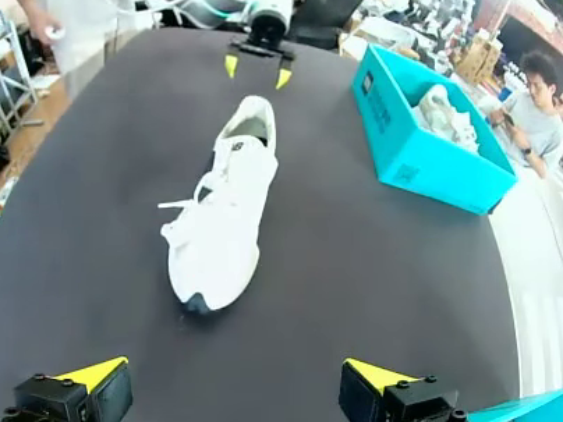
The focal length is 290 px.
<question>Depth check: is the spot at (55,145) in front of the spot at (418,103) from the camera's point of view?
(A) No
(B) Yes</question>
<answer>(B) Yes</answer>
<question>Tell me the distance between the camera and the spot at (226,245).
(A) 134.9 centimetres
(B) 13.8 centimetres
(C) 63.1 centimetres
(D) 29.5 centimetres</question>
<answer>(D) 29.5 centimetres</answer>
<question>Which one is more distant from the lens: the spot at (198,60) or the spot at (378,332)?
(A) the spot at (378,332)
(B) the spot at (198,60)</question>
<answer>(B) the spot at (198,60)</answer>
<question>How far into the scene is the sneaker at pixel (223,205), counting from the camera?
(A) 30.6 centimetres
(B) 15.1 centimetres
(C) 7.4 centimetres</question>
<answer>(A) 30.6 centimetres</answer>
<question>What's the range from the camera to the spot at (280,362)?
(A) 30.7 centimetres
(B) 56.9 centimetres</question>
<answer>(A) 30.7 centimetres</answer>
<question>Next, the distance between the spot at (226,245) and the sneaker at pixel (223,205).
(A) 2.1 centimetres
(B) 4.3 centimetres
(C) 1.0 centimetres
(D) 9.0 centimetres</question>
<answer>(B) 4.3 centimetres</answer>
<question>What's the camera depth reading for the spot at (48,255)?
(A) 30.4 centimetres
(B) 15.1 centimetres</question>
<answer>(A) 30.4 centimetres</answer>
